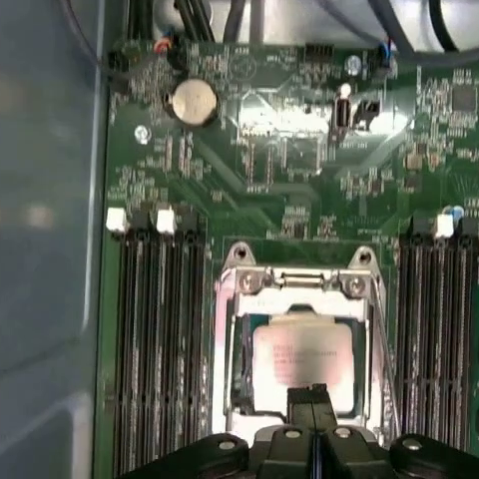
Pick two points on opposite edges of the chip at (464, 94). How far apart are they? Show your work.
Actual size ≈ 1.3 cm
Opposite edges: (464, 85), (464, 112)
Apparent size = 112 - 85 = 27 px
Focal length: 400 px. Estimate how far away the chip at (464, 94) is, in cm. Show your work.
Distance from the camera = focal length · actual size / apparent size = 400 · 1.3 / 27 = 19.3 cm
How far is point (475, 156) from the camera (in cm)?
18.1
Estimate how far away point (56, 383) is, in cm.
14.9
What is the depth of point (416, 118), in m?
0.181
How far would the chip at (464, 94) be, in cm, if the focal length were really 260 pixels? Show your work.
Distance from the camera = focal length · actual size / apparent size = 260 · 1.3 / 27 = 12.5 cm
